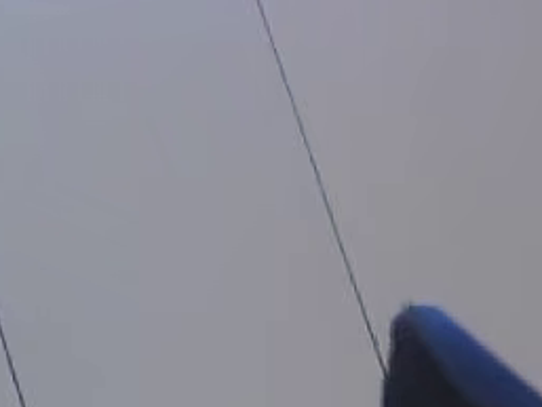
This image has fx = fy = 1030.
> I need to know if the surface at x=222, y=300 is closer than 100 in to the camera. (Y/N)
Y
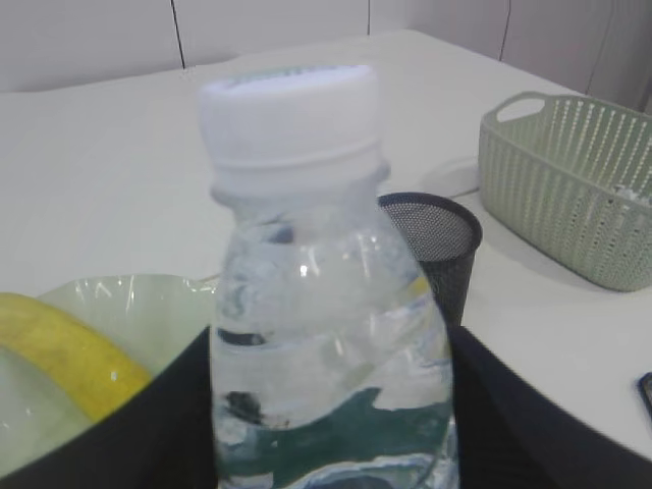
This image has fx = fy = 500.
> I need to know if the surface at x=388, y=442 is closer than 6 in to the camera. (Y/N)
Y
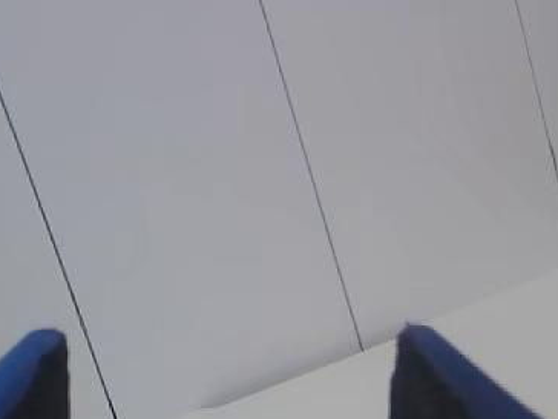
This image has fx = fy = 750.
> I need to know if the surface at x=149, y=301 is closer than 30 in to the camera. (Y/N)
N
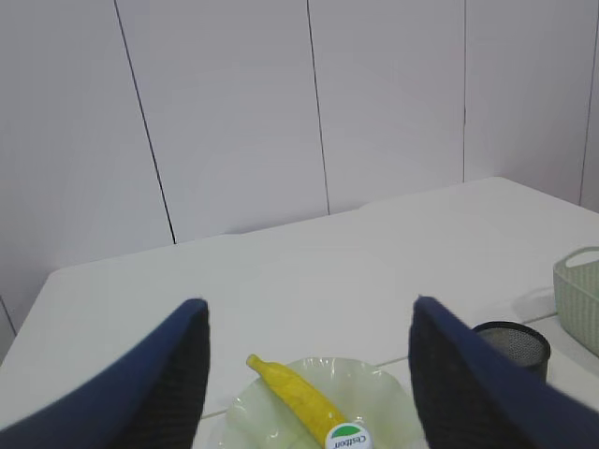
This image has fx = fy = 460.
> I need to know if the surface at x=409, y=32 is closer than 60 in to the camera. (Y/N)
Y
